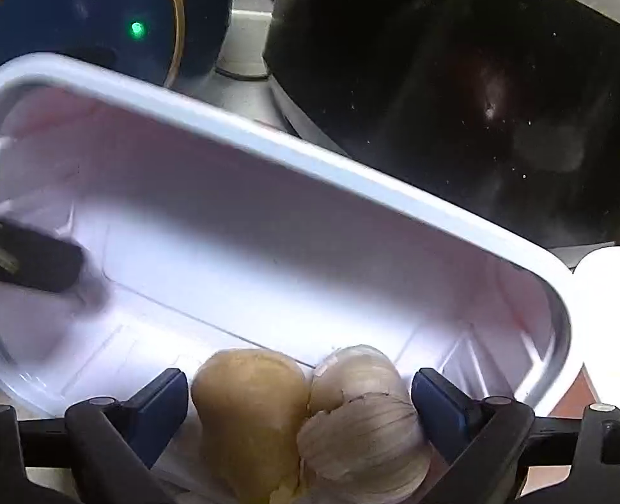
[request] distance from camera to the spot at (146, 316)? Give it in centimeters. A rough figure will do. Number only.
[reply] 17
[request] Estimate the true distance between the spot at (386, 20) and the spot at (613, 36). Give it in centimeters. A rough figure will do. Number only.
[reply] 12
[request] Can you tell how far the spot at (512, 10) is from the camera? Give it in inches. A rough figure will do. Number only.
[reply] 7
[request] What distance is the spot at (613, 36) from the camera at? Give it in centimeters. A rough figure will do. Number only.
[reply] 17
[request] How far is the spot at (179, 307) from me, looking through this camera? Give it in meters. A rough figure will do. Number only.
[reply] 0.17
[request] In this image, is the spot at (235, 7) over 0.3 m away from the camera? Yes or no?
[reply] Yes
